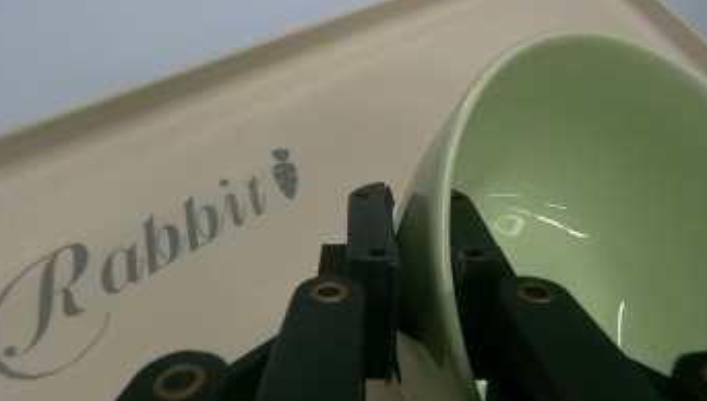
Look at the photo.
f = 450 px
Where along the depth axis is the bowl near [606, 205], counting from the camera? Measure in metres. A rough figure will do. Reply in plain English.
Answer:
Roughly 0.14 m.
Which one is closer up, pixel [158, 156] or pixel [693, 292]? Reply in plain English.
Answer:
That would be pixel [693, 292].
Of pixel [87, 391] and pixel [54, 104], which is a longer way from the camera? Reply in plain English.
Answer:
Pixel [54, 104] is deeper.
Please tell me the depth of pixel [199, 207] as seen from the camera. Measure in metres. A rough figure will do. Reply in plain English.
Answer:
0.15 m, roughly.
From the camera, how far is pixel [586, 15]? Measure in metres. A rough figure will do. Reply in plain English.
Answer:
That's 0.26 m.
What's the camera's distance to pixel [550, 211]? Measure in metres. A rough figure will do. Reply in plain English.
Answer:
It's roughly 0.15 m from the lens.
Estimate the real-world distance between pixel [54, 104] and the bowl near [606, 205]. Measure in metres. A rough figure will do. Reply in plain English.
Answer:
My estimate is 0.18 m.
